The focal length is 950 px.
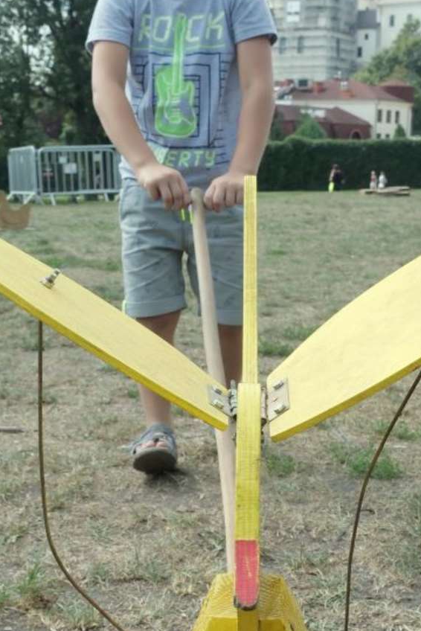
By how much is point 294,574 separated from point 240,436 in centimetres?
106

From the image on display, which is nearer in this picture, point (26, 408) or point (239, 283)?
point (239, 283)

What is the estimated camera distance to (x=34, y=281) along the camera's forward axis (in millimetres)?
1418

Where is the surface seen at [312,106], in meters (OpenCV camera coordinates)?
(8.41, -16.90, 79.30)

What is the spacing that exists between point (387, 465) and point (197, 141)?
120cm

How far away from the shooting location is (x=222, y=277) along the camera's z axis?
2960 mm

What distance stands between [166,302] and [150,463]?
514mm

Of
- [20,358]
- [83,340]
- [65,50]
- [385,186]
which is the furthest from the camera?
[65,50]

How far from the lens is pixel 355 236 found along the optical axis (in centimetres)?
1017

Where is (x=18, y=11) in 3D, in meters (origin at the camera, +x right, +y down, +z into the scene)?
(-7.88, -12.41, 40.95)

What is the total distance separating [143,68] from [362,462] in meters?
1.44

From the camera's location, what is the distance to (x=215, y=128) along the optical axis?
9.80 feet

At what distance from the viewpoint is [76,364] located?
15.0 feet

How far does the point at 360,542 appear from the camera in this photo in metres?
2.52

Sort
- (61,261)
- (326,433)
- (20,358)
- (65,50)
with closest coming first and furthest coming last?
(326,433), (20,358), (61,261), (65,50)

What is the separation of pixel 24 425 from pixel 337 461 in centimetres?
119

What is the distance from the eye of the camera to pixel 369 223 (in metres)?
11.9

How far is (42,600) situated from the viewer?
2.20m

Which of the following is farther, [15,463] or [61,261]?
[61,261]

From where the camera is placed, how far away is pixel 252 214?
1.97m

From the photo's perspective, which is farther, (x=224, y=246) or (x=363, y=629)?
(x=224, y=246)

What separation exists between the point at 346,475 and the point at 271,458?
0.89 ft

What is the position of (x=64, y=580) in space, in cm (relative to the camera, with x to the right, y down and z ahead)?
(-36, 65, 230)
